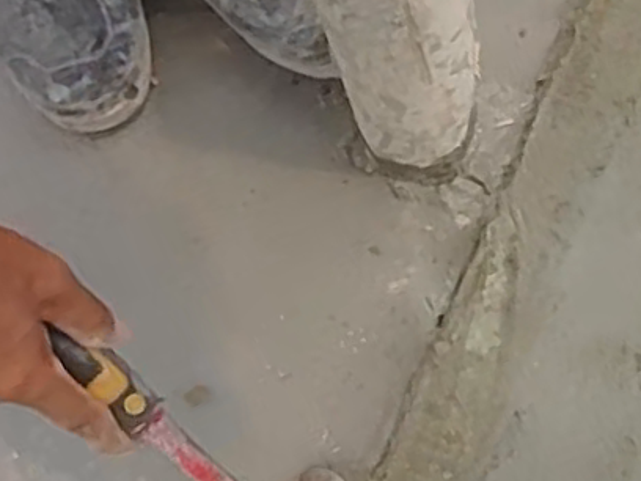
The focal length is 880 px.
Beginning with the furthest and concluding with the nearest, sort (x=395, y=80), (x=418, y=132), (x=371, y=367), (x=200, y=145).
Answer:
(x=200, y=145)
(x=371, y=367)
(x=418, y=132)
(x=395, y=80)

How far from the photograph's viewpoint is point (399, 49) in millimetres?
407

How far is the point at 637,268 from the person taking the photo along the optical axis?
1.765ft

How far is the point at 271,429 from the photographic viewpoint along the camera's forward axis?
57.1cm

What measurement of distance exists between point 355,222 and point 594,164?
0.163m

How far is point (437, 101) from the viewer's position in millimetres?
474

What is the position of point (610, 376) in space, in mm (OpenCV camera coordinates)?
(180, 84, 525)

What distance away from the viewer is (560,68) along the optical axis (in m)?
0.582

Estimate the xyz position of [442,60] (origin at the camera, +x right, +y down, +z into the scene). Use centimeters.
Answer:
(6.0, -8.8, 43.4)

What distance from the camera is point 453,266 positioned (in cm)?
57.5

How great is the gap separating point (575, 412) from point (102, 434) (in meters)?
0.271

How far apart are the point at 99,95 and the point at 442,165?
0.220 meters

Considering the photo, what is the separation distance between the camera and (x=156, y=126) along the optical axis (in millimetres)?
641

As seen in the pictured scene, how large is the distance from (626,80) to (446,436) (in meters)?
0.263

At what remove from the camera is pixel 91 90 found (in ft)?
1.950

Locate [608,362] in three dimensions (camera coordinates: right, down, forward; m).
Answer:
(0.180, 0.076, 0.528)

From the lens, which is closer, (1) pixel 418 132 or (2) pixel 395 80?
(2) pixel 395 80

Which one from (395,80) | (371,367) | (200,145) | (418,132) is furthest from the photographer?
(200,145)

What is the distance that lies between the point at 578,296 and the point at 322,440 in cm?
18.7

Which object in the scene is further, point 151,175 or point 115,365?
point 151,175

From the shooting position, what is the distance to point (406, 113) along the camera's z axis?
1.571 ft

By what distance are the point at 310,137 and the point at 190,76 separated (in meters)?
0.098

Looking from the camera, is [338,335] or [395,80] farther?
[338,335]
